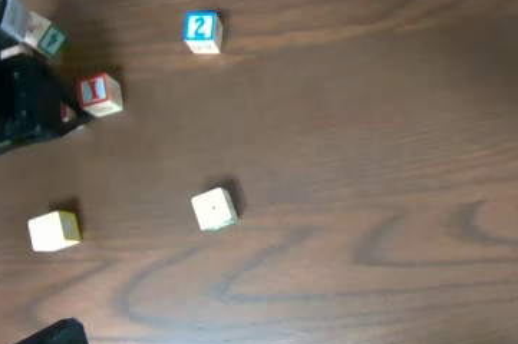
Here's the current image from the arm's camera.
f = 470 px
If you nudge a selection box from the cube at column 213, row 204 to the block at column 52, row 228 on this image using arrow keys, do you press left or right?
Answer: left
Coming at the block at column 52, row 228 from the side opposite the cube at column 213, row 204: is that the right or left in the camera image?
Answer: left
